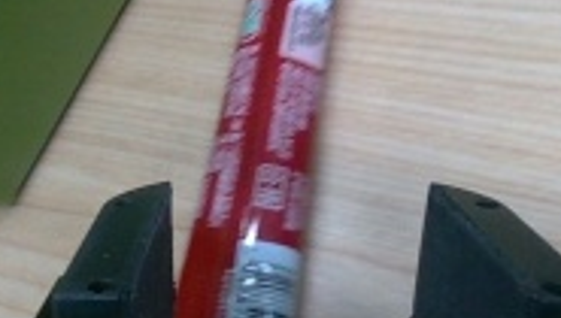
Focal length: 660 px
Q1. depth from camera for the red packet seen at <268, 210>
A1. 12.4 cm

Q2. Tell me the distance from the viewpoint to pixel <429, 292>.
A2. 9.5 cm

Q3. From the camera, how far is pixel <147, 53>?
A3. 16.9 cm

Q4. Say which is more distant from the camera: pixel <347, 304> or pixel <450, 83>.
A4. pixel <450, 83>

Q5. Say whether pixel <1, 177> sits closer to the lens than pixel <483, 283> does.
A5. nope

